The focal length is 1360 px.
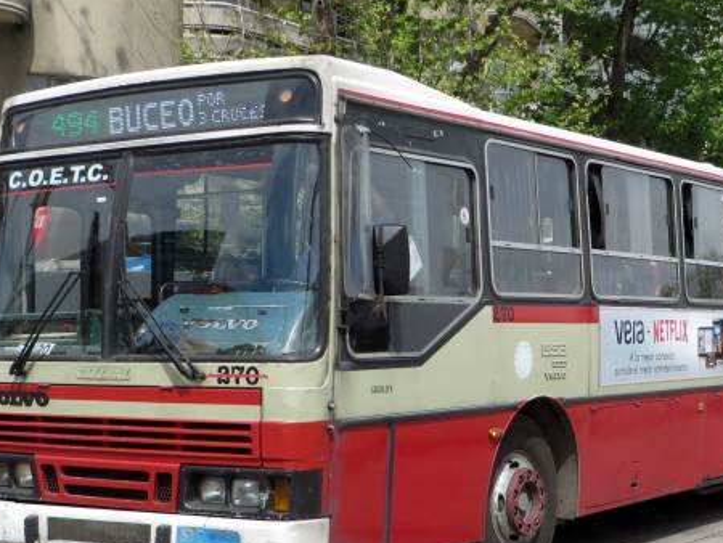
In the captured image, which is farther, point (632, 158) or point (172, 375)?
point (632, 158)

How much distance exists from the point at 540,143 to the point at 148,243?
3163mm

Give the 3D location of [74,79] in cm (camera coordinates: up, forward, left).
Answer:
(333, 2387, 497)

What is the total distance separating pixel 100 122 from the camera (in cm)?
807

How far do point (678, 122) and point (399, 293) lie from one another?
19.4 m

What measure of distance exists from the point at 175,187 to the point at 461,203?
1.90 m

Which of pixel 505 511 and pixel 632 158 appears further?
pixel 632 158

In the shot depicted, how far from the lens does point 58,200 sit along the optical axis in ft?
26.4

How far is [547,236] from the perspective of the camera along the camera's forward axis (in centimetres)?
942

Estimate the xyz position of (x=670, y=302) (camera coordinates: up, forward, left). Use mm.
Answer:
(-255, 10990, -2519)

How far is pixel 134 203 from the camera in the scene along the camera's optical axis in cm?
775

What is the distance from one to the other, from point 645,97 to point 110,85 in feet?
66.1

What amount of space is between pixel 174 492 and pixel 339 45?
12.8m

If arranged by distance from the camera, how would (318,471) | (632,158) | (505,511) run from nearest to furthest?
1. (318,471)
2. (505,511)
3. (632,158)

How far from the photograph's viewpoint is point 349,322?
7.30 m

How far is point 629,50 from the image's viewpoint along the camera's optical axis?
2836 centimetres

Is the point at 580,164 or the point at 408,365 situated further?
the point at 580,164

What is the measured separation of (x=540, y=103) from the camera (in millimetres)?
23578

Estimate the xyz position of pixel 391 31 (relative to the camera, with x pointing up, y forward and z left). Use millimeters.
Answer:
(3381, 19197, -420)

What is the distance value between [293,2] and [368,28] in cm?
743

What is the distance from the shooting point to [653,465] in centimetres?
1055

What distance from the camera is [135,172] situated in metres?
7.79

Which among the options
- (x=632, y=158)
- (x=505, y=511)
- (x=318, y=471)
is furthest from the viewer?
(x=632, y=158)
